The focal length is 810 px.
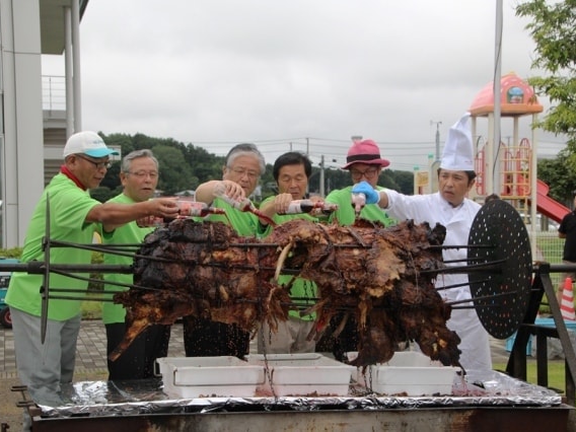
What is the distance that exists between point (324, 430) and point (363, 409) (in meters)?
0.19

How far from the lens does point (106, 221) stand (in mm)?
3831

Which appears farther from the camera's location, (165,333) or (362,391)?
(165,333)

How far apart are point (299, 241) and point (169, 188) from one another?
2314cm

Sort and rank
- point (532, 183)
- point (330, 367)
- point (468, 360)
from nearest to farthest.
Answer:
point (330, 367), point (468, 360), point (532, 183)

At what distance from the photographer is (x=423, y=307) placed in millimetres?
3711

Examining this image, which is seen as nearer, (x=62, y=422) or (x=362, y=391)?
(x=62, y=422)

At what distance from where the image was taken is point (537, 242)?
56.3 ft

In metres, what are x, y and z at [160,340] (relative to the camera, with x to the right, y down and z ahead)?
(-0.79, 0.77, 4.98)

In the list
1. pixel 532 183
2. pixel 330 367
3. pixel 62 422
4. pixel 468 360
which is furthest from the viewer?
pixel 532 183

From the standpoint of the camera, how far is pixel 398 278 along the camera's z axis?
3.57 m

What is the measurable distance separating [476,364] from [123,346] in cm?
220

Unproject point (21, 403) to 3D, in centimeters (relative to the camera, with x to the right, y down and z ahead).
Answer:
(-110, 77, 331)

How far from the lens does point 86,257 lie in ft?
16.3

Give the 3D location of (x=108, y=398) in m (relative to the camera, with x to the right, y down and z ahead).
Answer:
(-0.82, 0.83, 3.66)

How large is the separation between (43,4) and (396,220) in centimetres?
1597

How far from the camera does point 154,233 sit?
3.55 metres

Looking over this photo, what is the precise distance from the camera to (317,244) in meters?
3.58

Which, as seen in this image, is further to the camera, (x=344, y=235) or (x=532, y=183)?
(x=532, y=183)

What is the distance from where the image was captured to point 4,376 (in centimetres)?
787

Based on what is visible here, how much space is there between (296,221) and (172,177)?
2516 centimetres

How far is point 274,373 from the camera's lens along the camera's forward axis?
3660 mm

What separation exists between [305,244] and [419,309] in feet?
2.02
